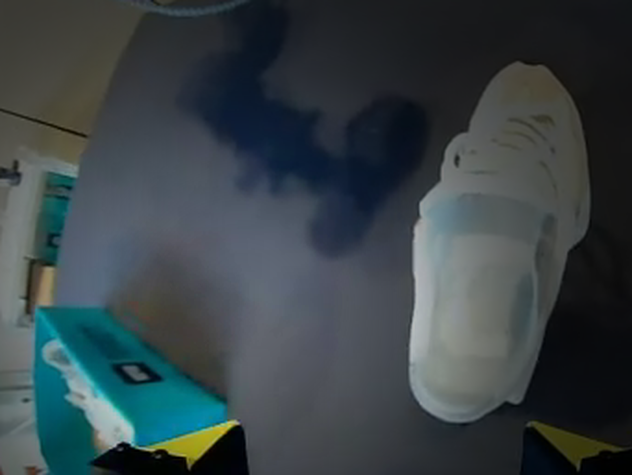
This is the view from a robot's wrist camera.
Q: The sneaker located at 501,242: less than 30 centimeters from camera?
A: Yes.
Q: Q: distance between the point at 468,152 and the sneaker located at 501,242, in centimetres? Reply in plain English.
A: They're about 6.0 centimeters apart.
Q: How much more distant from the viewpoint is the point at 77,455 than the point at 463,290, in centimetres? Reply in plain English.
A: by 33.8 centimeters
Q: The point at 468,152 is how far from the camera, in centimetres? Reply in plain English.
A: About 22.5 centimeters.
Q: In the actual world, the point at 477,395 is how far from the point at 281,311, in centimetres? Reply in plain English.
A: Around 25.0 centimeters.
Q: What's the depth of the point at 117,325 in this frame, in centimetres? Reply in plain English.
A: The depth is 57.7 centimeters.
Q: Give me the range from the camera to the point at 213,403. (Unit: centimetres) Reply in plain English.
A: I'd say 43.2 centimeters.
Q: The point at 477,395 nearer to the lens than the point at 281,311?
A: Yes.
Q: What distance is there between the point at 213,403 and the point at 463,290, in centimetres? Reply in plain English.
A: Close to 34.1 centimeters.
